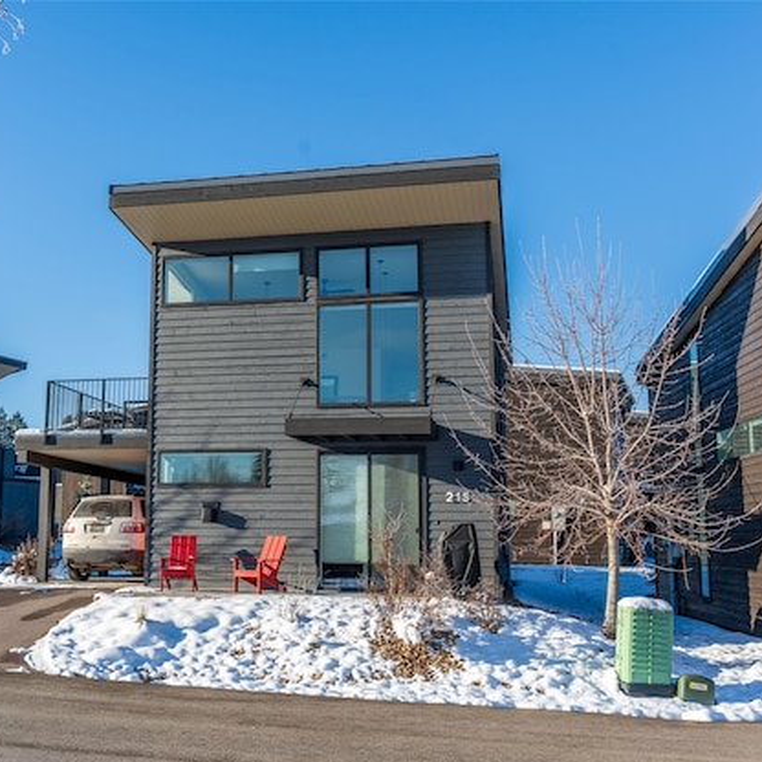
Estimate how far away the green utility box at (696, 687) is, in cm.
857.8
